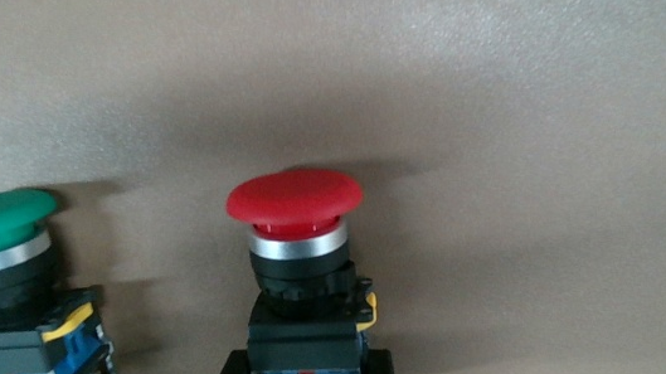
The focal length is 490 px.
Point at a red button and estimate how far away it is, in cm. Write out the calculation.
Location: (297, 203)
Edge pixels: (227, 204), (358, 204)
Span in pixels = 358 - 227 = 131 px
Physical span ≈ 3.8 cm
Depth = focal length · physical span / span in pixels = 490 · 3.8 / 131 = 14.2 cm
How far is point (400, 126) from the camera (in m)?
0.15
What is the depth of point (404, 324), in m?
0.17
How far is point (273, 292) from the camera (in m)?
0.14
